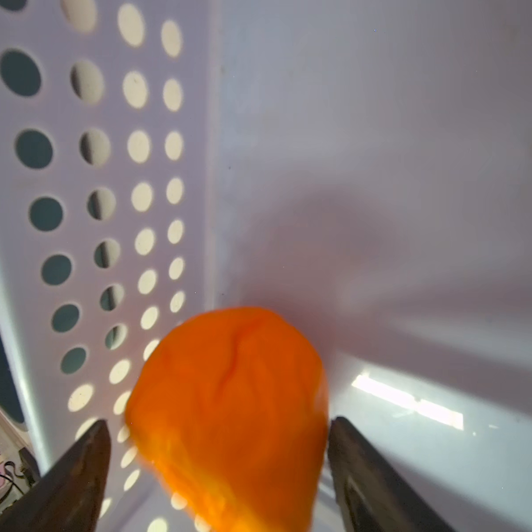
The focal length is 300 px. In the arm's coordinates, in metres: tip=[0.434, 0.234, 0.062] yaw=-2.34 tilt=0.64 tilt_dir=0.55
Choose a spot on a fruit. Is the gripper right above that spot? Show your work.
Fruit: at (226, 415)
Spot straight below the gripper: (224, 435)
Gap right in the picture ≈ 0.007 m
Gap up in the picture ≈ 0.020 m
Picture right, in the arm's axes = (cos(yaw), sin(yaw)) = (cos(-2.34), sin(-2.34)) = (-0.696, -0.718)
Picture up, in the arm's axes = (-sin(yaw), cos(yaw)) = (0.718, -0.696)
Move = gap right × picture right + gap up × picture up = 0.007 × (-0.696, -0.718) + 0.020 × (0.718, -0.696) = (0.009, -0.019) m
Goal = tip + move = (0.434, 0.234) + (0.009, -0.019) = (0.443, 0.215) m
Length of the move = √(0.009² + (-0.019)²) = 0.021 m
Lined up (within 0.02 m)? 0.021 ≥ 0.02, so no
